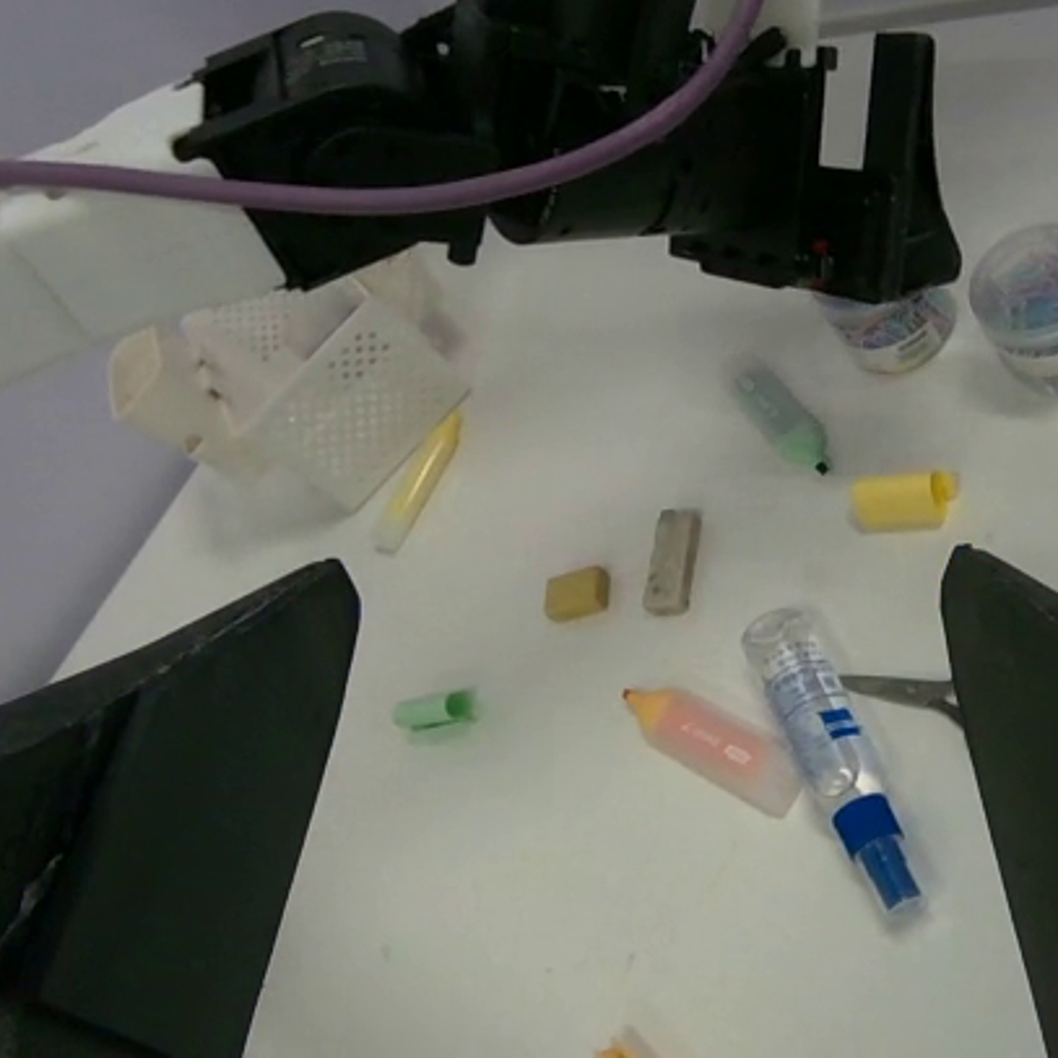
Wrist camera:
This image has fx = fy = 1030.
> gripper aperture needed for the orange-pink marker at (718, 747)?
29 millimeters
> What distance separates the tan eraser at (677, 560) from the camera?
513 millimeters
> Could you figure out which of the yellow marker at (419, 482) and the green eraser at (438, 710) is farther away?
the yellow marker
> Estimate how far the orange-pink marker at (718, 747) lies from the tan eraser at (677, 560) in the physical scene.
102 millimeters
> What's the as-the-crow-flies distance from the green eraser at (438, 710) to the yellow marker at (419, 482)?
176 millimeters
